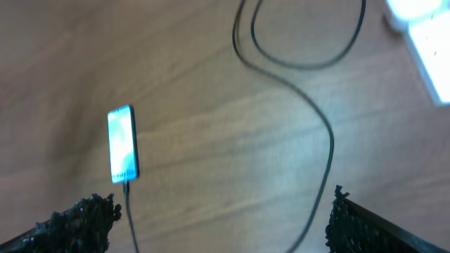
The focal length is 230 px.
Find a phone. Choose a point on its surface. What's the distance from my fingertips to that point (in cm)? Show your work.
Where the fingertips would meet: at (222, 209), depth ≈ 9.5 cm
Phone: at (124, 159), depth ≈ 48.4 cm
Ahead = object depth - fingertip depth = 48.4 - 9.5 = 38.9 cm
Right of the fingertips ≈ -21.0 cm
Down from the fingertips ≈ 3.7 cm
Straight-line distance = √(ahead² + right² + down²) = √(38.9² + (-21.0)² + 3.7²) = 44.4 cm
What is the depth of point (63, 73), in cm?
64.2
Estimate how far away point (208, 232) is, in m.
0.387
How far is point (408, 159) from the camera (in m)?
0.286
